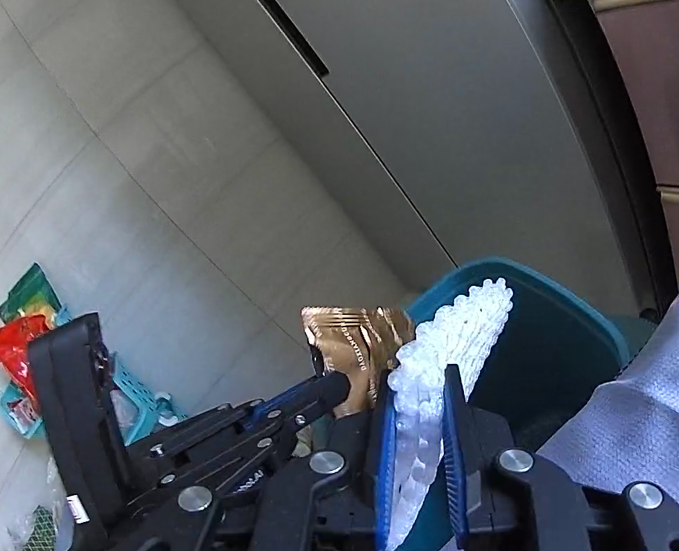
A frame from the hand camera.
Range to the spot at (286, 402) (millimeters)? 210 millimeters
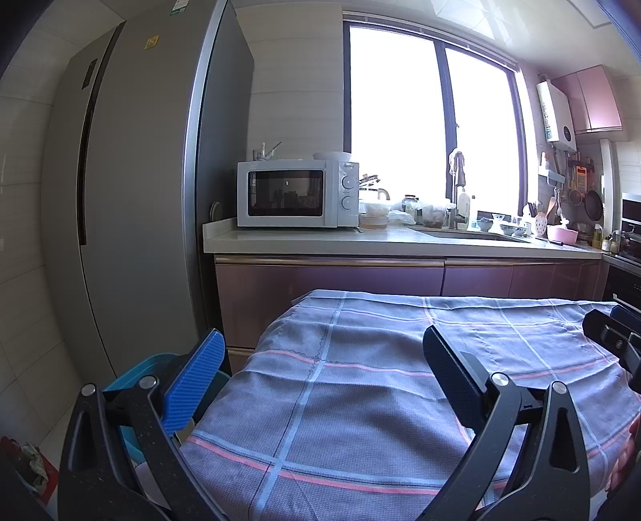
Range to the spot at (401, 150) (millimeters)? 1295 millimeters
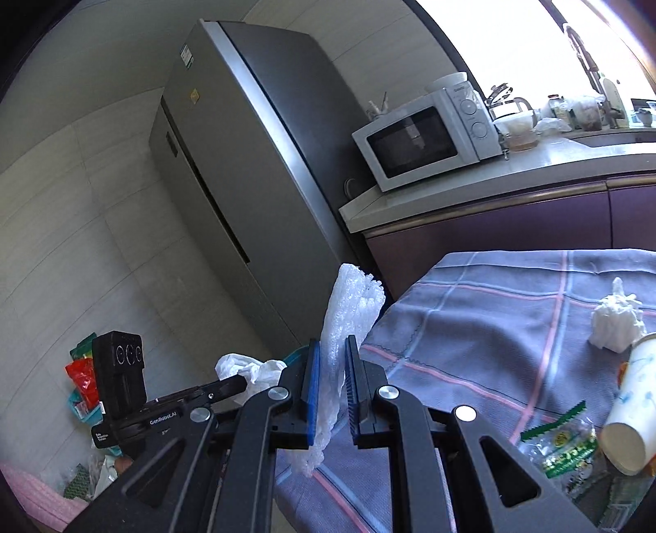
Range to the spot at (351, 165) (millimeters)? 850 millimeters
